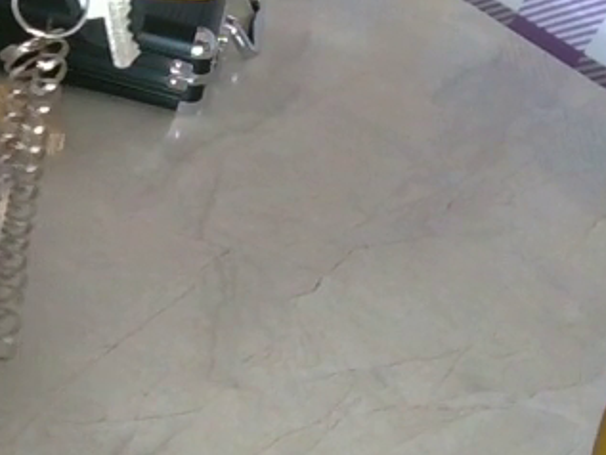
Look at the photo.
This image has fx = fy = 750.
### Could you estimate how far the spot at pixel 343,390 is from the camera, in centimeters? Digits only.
38.6

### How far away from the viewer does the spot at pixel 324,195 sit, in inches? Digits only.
19.5

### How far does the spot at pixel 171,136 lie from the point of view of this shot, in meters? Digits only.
0.492

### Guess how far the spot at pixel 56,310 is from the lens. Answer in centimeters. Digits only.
36.3

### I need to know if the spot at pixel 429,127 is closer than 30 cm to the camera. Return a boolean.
False

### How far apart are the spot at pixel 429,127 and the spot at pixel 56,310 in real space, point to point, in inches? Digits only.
13.5

